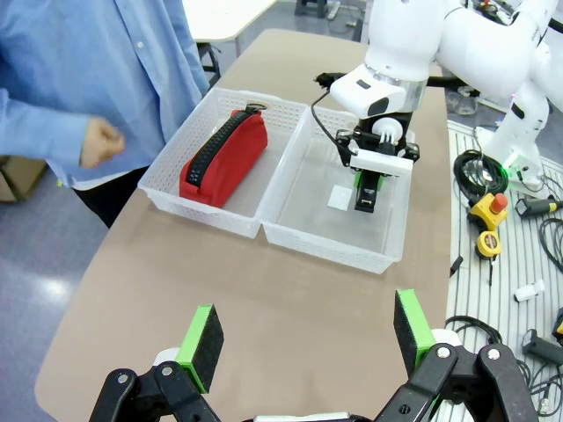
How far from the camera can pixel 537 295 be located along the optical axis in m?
0.593

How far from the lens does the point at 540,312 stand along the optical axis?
0.569 metres

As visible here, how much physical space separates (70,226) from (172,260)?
1.535 meters

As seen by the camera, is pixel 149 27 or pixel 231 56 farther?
pixel 231 56

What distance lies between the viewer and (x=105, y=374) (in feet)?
1.288

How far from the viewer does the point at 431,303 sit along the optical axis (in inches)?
18.28

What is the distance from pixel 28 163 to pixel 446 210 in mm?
2350

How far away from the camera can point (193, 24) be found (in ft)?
3.375

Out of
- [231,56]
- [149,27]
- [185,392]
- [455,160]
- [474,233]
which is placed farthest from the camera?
[231,56]

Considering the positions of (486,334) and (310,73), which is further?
(310,73)

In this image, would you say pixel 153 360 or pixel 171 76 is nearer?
pixel 153 360

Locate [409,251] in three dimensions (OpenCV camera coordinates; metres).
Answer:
(0.215, 0.059, 0.518)

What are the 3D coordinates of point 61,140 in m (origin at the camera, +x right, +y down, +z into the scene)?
(-0.347, -0.119, 0.404)

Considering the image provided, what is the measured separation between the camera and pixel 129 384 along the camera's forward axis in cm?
8.2

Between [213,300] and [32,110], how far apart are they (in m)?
0.426

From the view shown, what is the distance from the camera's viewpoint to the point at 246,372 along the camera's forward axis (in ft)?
1.345

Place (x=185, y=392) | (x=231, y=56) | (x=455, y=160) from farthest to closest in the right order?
(x=231, y=56)
(x=455, y=160)
(x=185, y=392)

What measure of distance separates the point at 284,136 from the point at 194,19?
2.636ft

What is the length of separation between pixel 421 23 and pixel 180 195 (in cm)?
43.8

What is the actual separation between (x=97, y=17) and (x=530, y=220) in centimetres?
109.8

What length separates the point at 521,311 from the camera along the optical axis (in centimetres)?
57.7

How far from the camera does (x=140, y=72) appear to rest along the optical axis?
0.506 metres

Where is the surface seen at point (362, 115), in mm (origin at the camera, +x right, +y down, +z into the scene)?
(92, -118, 354)
